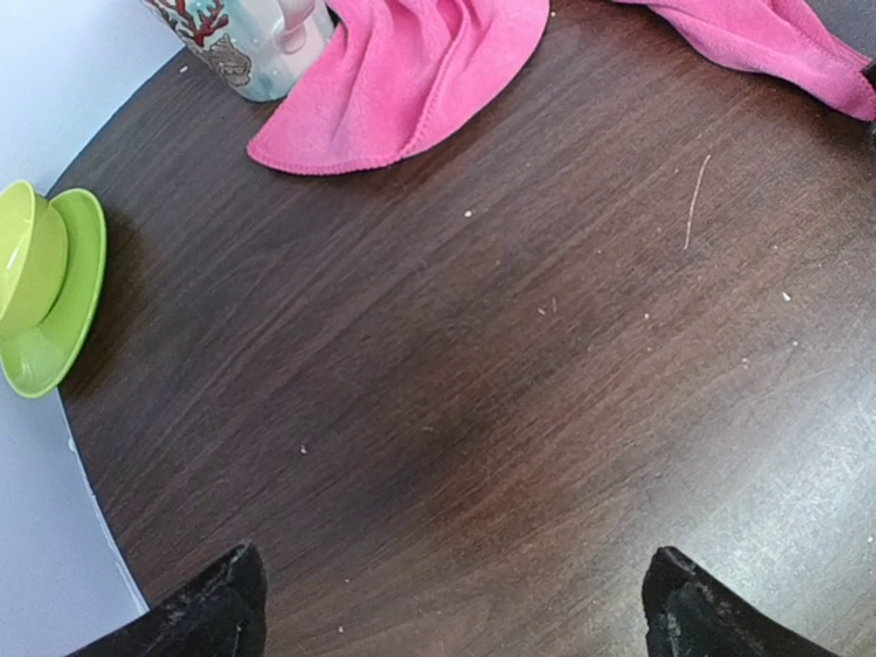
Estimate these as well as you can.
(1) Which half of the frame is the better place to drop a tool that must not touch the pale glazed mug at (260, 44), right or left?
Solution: right
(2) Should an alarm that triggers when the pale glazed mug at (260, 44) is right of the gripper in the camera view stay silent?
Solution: yes
